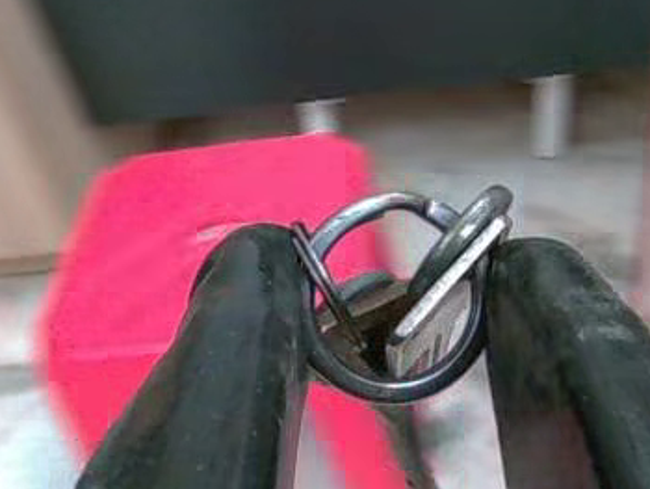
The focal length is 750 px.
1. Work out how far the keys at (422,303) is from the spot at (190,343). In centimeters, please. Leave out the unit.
3.1
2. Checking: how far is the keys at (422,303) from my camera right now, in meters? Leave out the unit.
0.088
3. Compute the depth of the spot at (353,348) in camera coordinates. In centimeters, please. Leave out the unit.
9.8
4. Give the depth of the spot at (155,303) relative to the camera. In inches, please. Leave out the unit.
24.1
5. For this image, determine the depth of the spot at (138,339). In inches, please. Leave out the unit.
23.2
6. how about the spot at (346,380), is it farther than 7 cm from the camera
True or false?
true
